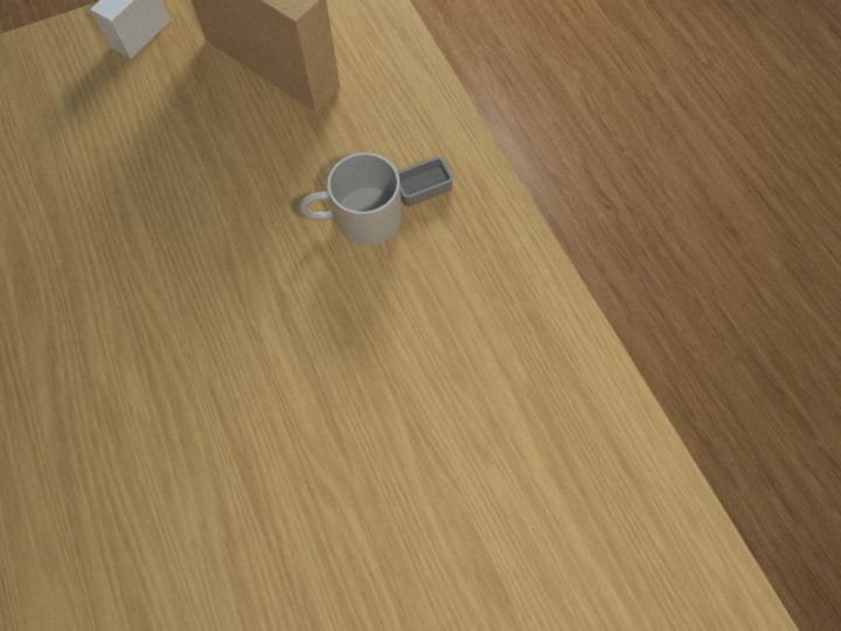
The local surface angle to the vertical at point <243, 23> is 0 degrees.
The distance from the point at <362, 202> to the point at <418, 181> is 8.1 cm.
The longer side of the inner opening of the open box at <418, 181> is 6.3 cm.
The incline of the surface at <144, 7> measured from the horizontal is 90 degrees.
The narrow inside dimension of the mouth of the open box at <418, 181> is 3.5 cm.
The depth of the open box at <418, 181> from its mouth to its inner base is 1.8 cm.
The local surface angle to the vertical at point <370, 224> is 0 degrees.
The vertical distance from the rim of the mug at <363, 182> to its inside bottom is 7.1 cm.
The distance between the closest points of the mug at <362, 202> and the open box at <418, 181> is 0.6 cm.
